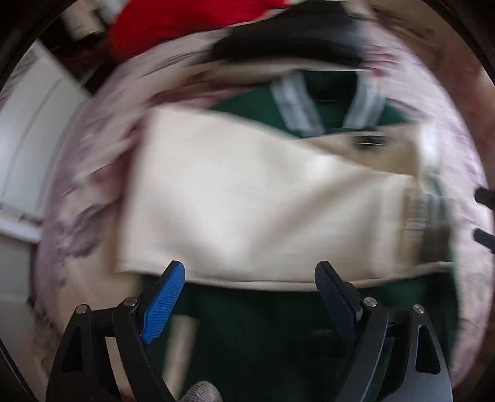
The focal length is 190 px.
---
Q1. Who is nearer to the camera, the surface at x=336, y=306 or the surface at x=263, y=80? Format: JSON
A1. {"answer": "surface at x=336, y=306"}

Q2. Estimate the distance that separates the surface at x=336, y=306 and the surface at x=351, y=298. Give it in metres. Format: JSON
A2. {"answer_m": 0.011}

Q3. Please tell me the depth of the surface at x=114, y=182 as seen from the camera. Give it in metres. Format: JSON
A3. {"answer_m": 0.316}

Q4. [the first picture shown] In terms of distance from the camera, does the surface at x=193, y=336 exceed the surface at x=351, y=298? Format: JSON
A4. {"answer": true}

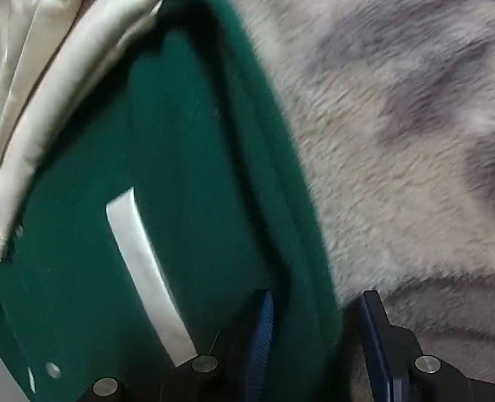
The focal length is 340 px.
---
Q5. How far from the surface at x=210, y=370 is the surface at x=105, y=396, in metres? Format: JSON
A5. {"answer_m": 0.030}

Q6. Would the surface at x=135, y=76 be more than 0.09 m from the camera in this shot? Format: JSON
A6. {"answer": true}

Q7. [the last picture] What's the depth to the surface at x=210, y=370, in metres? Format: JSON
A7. {"answer_m": 0.076}

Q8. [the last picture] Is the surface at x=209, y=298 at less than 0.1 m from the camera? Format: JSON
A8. {"answer": false}

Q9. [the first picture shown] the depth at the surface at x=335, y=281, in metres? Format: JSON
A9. {"answer_m": 0.085}

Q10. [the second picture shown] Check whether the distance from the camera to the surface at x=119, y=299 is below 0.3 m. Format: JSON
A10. {"answer": true}

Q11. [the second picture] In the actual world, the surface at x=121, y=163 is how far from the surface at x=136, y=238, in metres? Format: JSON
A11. {"answer_m": 0.041}

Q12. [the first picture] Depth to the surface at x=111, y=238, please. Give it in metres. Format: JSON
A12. {"answer_m": 0.280}

